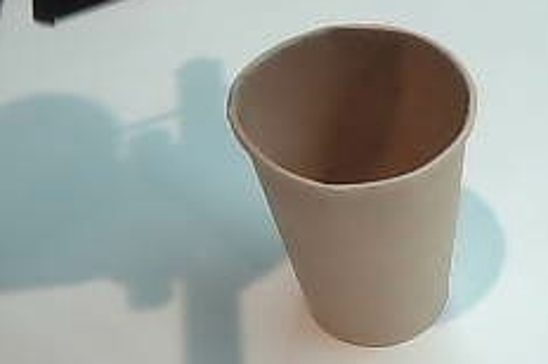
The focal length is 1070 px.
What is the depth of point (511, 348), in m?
0.38
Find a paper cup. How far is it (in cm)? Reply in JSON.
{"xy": [353, 114], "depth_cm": 37.2}
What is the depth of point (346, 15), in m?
0.51
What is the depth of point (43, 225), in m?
0.42
